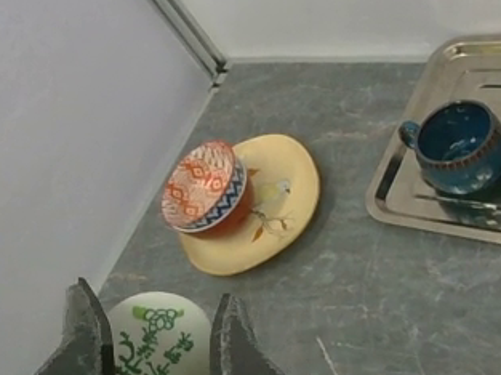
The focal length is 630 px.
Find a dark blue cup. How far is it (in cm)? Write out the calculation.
Pixel: (460, 143)
Edges: (439, 108), (480, 190)
Span in the image = √((480 − 439)² + (190 − 108)²) = 92 px
Actual span ≈ 9.2 cm
Depth = focal length × actual span ÷ span in the image = 630 × 9.2 ÷ 92 = 63.0 cm
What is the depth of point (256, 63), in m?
0.960
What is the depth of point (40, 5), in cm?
83.0
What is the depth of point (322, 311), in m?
0.664
